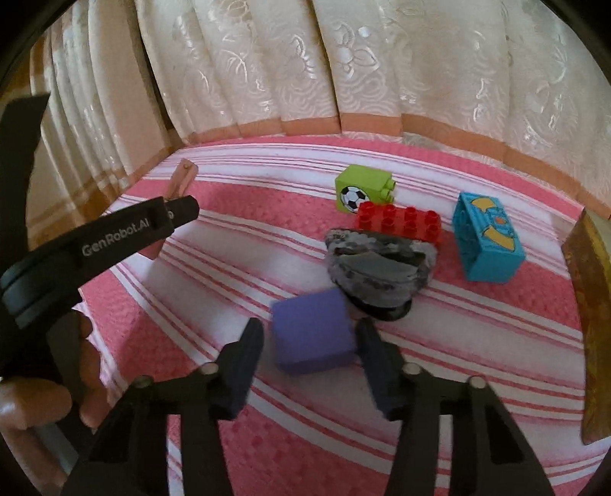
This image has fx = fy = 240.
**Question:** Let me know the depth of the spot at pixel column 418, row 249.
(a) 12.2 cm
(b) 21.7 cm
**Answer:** a

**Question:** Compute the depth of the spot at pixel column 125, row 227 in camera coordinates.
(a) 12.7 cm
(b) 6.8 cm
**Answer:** b

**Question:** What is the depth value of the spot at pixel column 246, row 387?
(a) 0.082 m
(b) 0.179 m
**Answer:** a

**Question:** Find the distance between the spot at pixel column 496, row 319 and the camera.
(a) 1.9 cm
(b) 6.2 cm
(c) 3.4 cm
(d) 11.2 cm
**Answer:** d

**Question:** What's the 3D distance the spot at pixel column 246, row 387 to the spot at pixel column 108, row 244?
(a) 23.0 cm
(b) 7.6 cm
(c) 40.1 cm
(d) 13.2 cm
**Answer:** b

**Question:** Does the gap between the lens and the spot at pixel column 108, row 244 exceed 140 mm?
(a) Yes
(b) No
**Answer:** b

